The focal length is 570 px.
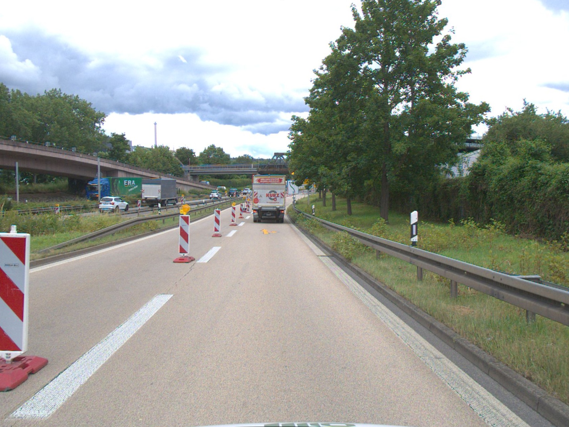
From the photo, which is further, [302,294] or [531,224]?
[531,224]

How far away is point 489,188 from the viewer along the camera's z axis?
24861mm

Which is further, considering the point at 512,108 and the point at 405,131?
the point at 512,108

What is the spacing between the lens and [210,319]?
26.7 ft

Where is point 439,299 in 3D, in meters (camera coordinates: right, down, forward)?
(2.24, 1.18, 8.36)

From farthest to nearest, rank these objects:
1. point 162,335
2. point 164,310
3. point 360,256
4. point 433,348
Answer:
point 360,256
point 164,310
point 162,335
point 433,348

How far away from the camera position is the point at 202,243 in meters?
23.4

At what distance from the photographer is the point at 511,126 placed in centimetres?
3881

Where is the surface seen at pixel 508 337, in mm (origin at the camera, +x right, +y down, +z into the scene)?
(2290, 1209, 5911)

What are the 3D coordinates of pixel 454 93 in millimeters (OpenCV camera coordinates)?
(9089, -6139, 30732)

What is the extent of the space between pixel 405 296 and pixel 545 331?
3.40 m

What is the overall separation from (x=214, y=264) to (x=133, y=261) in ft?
8.35

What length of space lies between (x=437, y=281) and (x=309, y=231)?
66.0 feet

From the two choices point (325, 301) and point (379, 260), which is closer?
point (325, 301)

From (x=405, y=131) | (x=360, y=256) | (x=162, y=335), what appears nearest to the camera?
(x=162, y=335)

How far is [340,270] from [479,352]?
856 centimetres

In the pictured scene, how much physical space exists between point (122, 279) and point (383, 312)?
19.9 ft

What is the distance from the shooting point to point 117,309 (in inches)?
346

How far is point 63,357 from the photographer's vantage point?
593 cm

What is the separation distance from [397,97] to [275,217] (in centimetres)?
1807

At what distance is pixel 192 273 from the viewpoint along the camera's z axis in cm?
1349

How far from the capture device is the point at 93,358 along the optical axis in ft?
19.5

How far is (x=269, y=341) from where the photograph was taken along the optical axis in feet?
22.4
